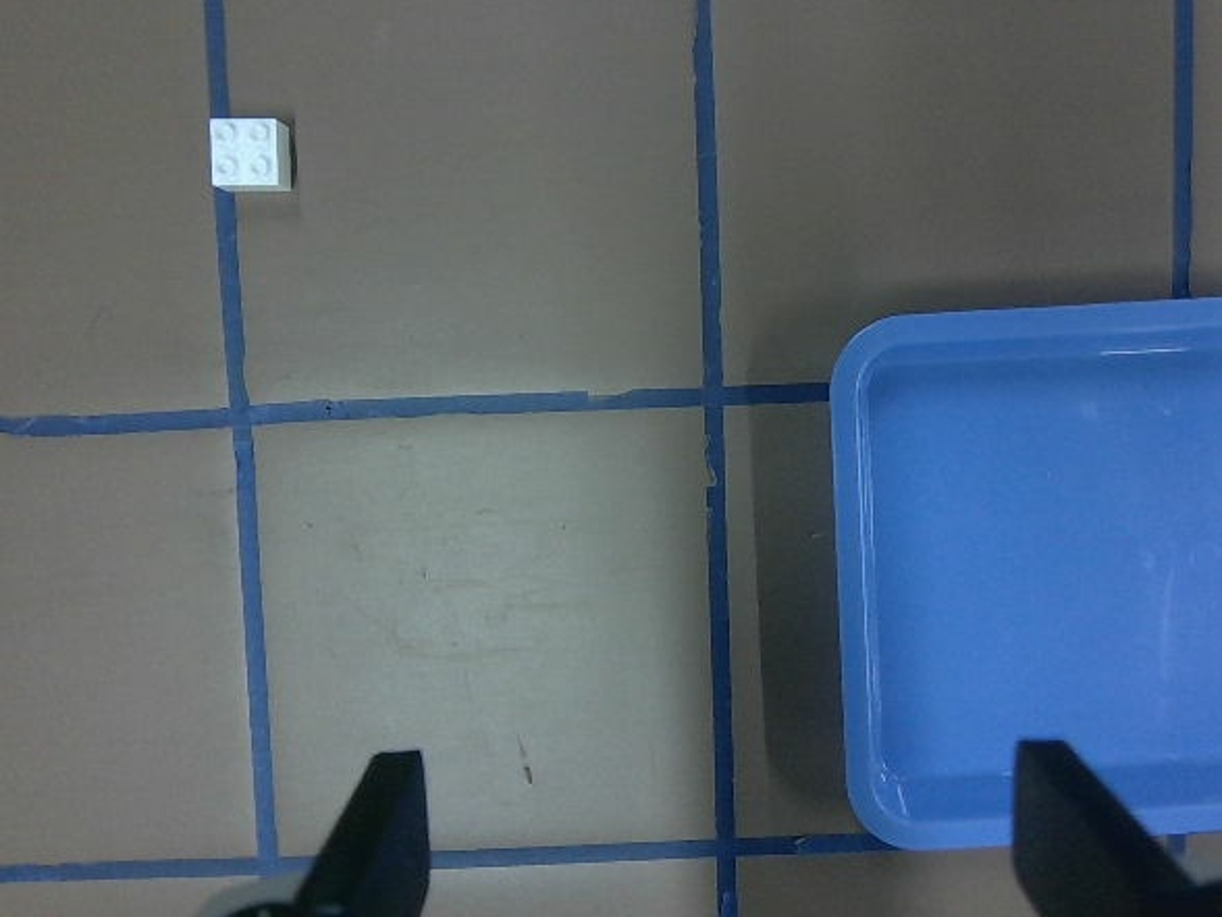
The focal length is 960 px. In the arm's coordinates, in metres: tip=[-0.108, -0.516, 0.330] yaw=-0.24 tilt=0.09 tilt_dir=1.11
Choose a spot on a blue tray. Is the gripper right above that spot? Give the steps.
Blue tray: at (1069, 479)
Going straight down, the gripper lands at: (654, 516)
Offset right in the image ≈ 0.214 m
Offset up in the image ≈ 0.016 m
Image right, in the arm's axes = (cos(yaw), sin(yaw)) = (cos(-0.24), sin(-0.24)) = (0.971, -0.238)
Image up, in the arm's axes = (-sin(yaw), cos(yaw)) = (0.238, 0.971)
Move = offset right × image right + offset up × image up = 0.214 × (0.971, -0.238) + 0.016 × (0.238, 0.971) = (0.212, -0.035) m
New position = tip + move = (-0.108, -0.516) + (0.212, -0.035) = (0.104, -0.551) m
Distance to move = √(0.212² + (-0.035)²) = 0.215 m
Lined up (within 0.02 m)? 0.215 ≥ 0.02, so no
